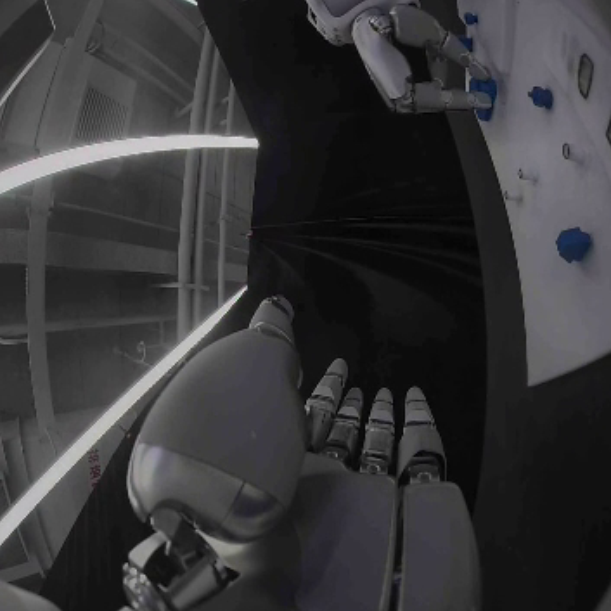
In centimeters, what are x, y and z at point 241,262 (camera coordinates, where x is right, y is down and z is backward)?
(-87.3, -48.3, -311.2)

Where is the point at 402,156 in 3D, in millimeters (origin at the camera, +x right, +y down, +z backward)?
(512, -608, -1080)

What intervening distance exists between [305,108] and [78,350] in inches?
99.22

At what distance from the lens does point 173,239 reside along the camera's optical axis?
2.36 metres

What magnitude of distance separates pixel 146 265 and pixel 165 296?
1.338ft

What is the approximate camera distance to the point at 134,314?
196.6cm

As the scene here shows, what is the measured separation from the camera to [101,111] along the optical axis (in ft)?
4.43

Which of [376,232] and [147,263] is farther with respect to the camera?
[147,263]

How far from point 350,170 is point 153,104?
2372 mm

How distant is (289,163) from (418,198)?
0.80 meters

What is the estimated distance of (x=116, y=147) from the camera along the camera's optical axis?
1.05 metres

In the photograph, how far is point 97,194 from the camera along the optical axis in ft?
5.10

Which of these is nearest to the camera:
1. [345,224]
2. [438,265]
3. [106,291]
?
[438,265]

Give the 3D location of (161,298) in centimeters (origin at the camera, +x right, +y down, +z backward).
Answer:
(-154.8, -7.1, -222.7)

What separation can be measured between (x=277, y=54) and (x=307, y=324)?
116.4 cm

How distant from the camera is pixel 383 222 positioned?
113.5 cm

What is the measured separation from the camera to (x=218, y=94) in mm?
2312

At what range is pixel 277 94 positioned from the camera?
3.955ft

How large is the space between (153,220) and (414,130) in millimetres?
2456

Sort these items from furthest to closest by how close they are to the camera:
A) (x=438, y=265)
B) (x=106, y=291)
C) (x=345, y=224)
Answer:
(x=106, y=291), (x=345, y=224), (x=438, y=265)

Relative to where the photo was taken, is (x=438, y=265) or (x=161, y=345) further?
(x=161, y=345)

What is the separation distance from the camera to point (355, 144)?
3.927 feet

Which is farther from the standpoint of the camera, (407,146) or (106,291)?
(106,291)
